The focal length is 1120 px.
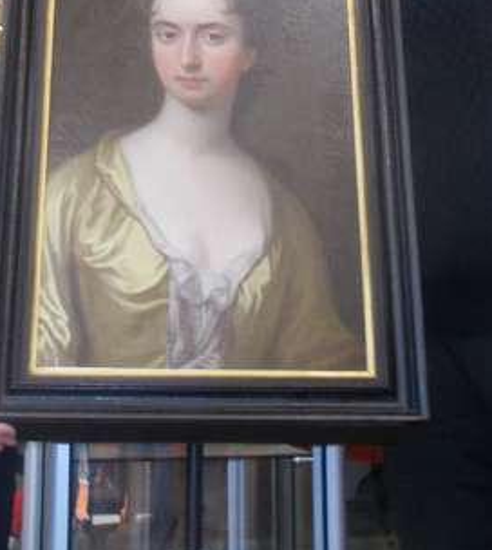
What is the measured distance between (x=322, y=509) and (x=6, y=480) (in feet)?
1.48

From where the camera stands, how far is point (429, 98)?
5.01 ft

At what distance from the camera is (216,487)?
1799mm

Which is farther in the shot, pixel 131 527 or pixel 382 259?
pixel 131 527

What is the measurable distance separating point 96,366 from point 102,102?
26 centimetres

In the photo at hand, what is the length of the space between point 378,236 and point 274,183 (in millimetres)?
112

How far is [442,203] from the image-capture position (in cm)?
149

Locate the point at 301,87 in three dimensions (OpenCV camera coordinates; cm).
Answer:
(5, -19, 110)

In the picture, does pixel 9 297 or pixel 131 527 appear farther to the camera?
pixel 131 527

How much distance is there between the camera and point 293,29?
112 cm

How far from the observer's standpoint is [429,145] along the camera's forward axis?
151 centimetres

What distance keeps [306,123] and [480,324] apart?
491 mm

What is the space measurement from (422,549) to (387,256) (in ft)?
2.10

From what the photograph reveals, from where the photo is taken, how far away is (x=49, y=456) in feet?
5.29

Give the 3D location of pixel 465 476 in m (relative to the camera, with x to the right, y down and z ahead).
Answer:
(0.29, 0.27, 1.51)

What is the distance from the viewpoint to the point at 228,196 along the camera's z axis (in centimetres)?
106

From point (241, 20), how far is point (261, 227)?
0.22 metres

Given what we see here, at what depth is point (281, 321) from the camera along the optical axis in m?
1.03

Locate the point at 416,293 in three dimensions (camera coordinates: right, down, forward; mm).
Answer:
(159, 17, 1040)

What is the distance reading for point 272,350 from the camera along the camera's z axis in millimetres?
1017
